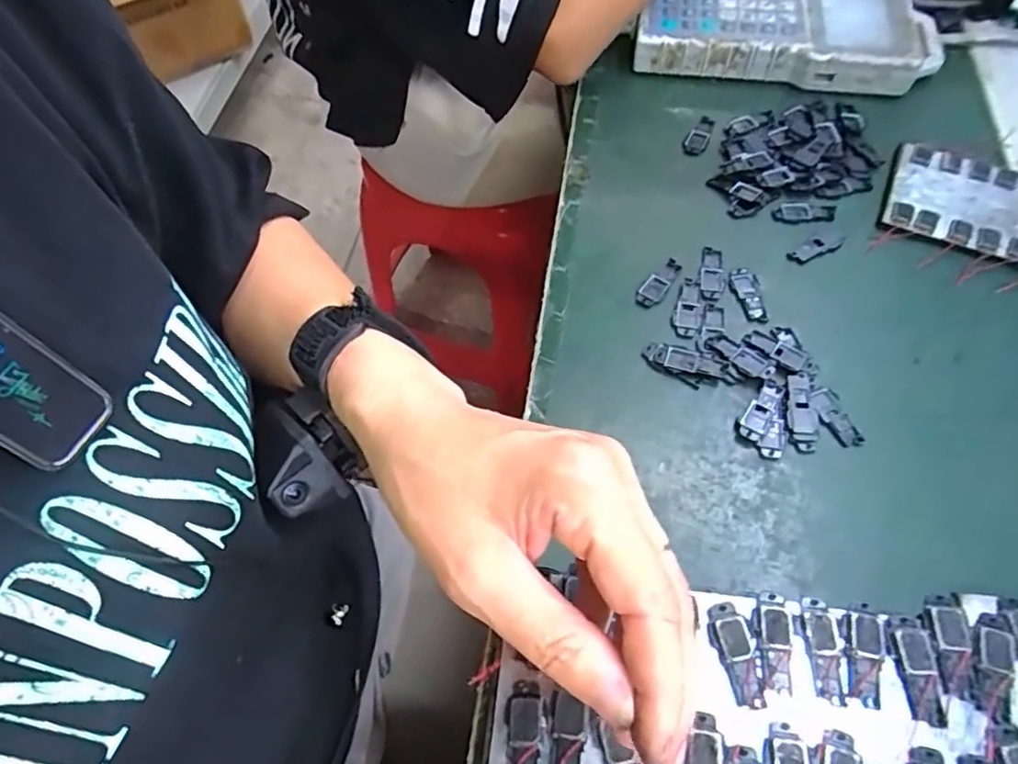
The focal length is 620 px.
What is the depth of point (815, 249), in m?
0.40
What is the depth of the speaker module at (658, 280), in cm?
38.9
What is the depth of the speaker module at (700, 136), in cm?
45.4
